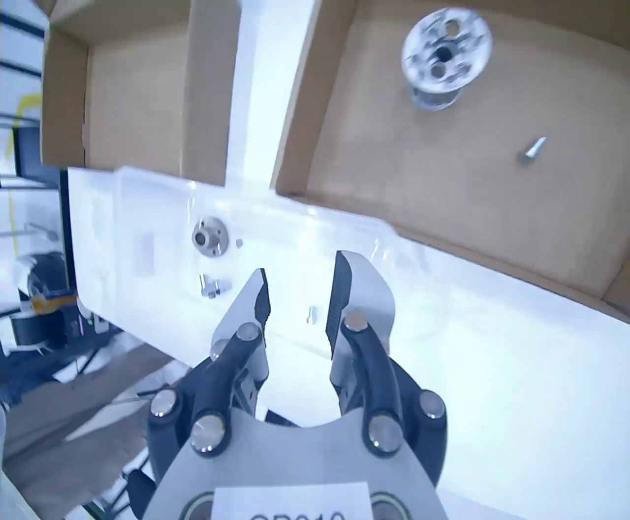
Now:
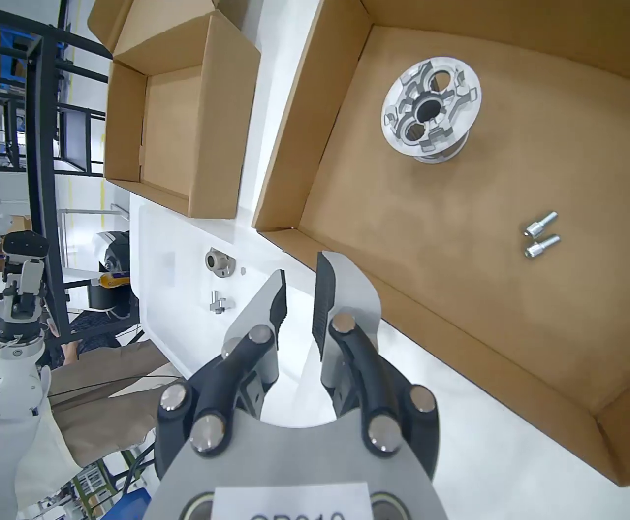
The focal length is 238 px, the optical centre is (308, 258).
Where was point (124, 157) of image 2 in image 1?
[64, 140]
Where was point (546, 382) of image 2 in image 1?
[552, 279]
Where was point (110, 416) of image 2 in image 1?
[73, 460]
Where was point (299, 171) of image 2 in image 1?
[311, 120]
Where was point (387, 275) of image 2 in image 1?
[405, 215]
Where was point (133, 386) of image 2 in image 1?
[93, 422]
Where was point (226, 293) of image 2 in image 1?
[218, 274]
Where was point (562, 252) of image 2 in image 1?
[549, 169]
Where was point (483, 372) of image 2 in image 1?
[516, 271]
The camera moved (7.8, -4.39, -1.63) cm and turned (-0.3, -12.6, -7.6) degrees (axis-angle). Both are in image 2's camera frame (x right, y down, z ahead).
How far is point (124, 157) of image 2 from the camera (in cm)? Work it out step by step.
In image 1: (64, 140)
Lens distortion: too large to triangulate
Depth by eye ≈ 44.6 cm
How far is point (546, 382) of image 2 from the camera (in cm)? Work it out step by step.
In image 1: (552, 279)
Lens distortion: too large to triangulate
Depth by eye ≈ 16.7 cm
